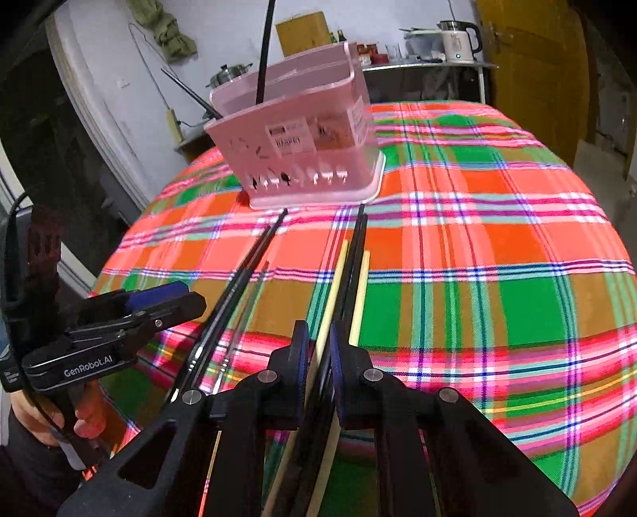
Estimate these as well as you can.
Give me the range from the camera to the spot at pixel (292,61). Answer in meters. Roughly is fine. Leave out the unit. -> 0.19
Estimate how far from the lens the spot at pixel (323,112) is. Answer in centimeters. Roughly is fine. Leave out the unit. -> 15
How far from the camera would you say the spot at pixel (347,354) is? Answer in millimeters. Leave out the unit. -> 91
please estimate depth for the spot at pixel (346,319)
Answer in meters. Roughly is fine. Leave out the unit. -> 0.14
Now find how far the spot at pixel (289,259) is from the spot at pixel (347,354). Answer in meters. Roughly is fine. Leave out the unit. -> 0.11
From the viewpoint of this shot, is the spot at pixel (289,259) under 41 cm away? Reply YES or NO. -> YES
